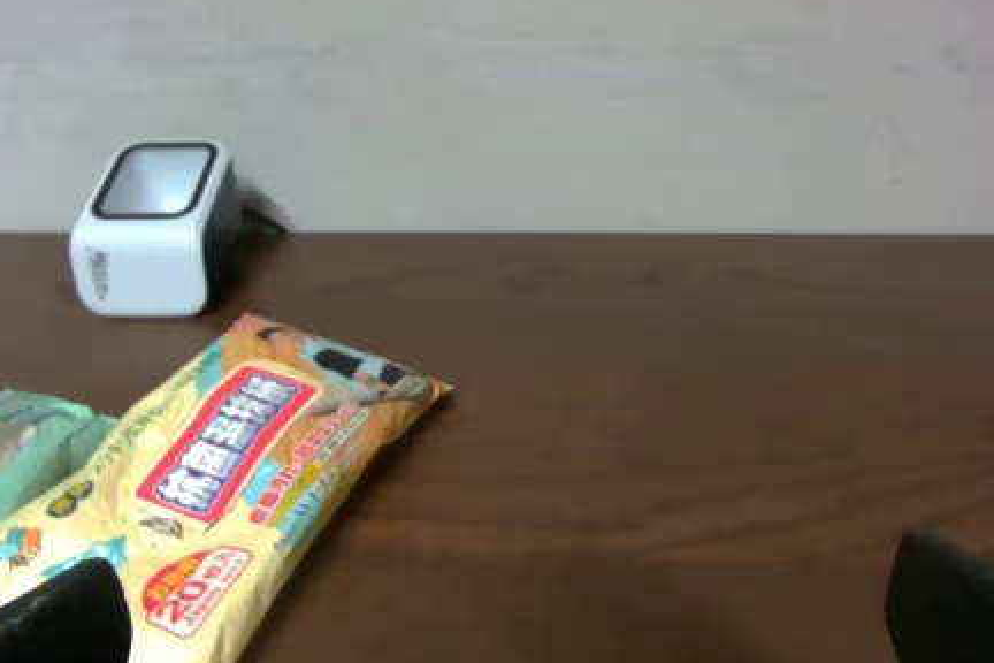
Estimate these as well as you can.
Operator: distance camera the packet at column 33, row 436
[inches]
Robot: About 12.9 in.
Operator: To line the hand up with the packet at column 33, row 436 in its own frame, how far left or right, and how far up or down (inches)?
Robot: Move 8.0 in left and 4.1 in down.
